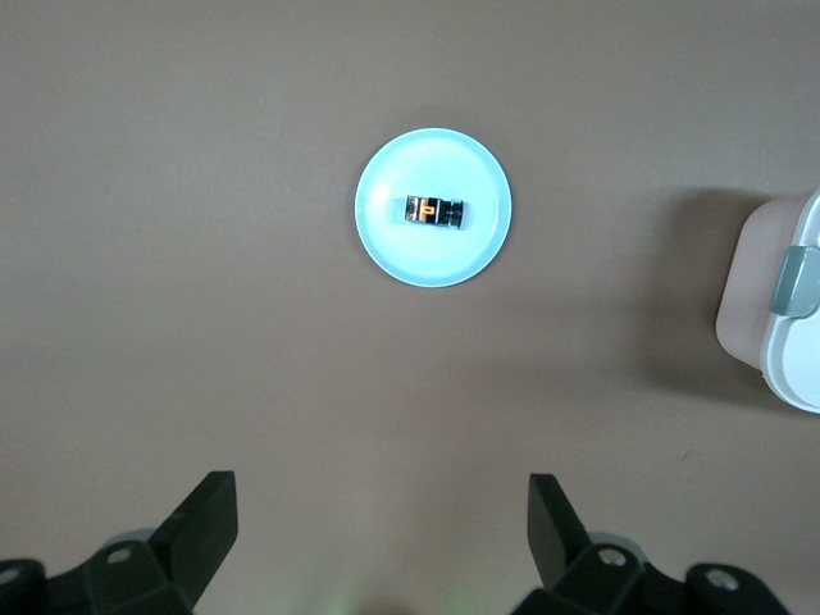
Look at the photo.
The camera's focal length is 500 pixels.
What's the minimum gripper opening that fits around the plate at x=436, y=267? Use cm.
around 18.8 cm
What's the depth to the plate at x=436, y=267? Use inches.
around 24.2 in
